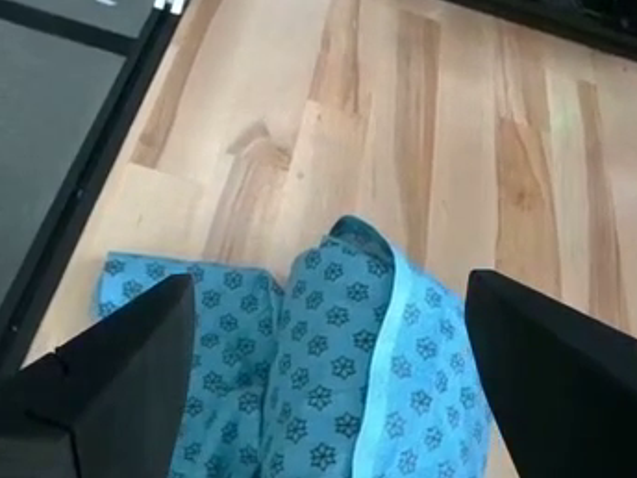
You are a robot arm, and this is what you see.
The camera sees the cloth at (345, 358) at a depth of 24 cm.
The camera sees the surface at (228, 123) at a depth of 37 cm.
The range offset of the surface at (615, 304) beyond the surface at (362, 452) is 16 cm.
